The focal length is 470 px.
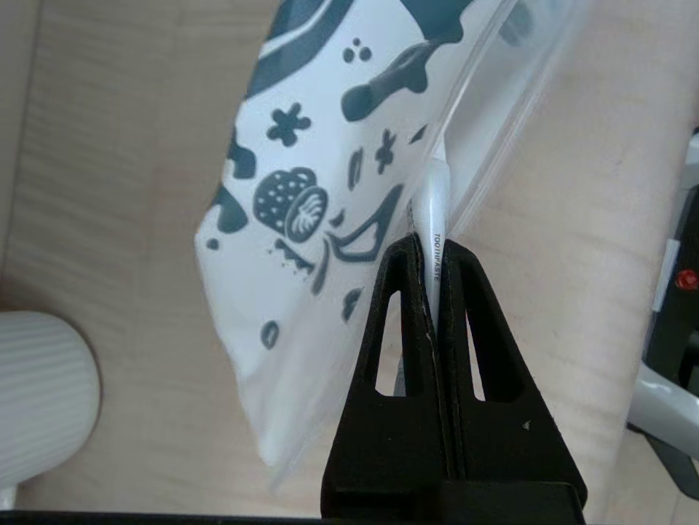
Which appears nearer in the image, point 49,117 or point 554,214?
point 554,214

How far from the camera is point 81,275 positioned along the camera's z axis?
28.3 centimetres

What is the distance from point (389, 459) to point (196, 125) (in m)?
0.232

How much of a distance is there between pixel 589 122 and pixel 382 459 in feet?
0.610

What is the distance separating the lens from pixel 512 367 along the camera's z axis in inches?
3.58

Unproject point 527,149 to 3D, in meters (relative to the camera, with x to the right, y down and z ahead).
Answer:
(0.080, -0.051, 0.211)

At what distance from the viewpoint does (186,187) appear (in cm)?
26.4

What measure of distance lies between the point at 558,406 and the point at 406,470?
0.164 metres

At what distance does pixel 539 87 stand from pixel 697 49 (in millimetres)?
65

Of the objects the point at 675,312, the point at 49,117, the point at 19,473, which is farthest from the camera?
the point at 675,312

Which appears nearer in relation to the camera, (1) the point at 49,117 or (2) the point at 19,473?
(2) the point at 19,473

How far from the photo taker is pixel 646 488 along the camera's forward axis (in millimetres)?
809

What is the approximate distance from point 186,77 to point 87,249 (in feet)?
0.369

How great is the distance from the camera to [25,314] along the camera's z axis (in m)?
0.279

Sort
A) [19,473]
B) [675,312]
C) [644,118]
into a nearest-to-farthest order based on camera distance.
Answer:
[644,118] < [19,473] < [675,312]

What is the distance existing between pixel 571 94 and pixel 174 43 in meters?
0.206

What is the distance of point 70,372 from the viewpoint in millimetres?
261

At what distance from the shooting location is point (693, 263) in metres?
0.624

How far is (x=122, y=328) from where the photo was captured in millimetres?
275

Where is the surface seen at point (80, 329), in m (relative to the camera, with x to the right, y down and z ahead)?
(-0.154, 0.038, 0.283)

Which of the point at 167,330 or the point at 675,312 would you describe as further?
the point at 675,312

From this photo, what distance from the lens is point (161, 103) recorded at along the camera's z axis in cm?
26.8

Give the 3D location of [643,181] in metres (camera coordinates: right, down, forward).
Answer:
(0.125, -0.035, 0.194)
